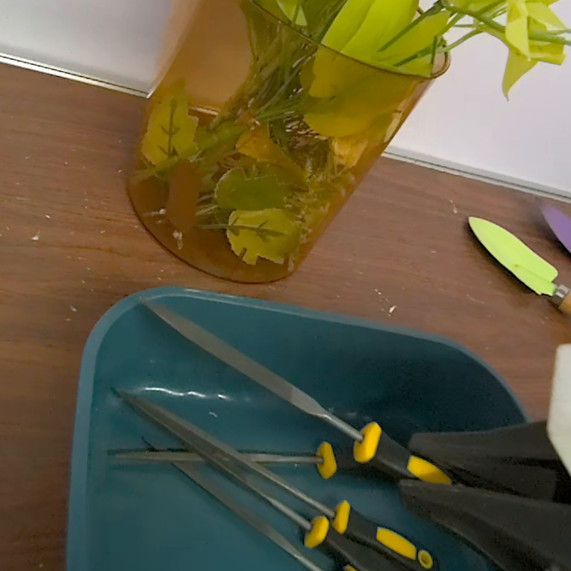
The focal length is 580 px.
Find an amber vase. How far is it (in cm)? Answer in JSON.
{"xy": [272, 121], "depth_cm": 32.9}
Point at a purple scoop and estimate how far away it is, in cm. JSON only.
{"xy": [568, 231], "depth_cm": 64.6}
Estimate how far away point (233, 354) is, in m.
0.311
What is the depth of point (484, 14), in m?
0.250
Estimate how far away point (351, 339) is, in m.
0.325
